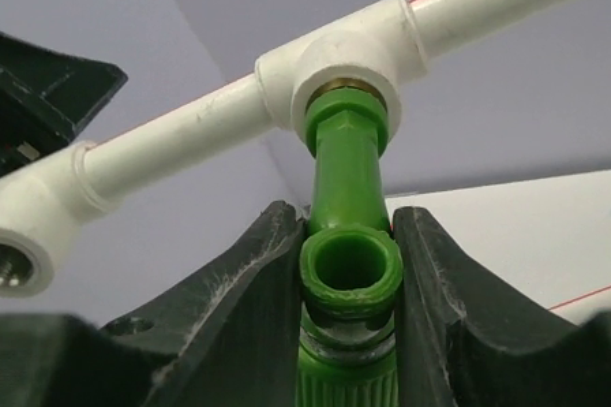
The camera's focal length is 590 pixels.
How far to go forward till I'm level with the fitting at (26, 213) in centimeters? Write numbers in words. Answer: Five centimetres
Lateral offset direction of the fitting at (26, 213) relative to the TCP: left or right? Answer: Left
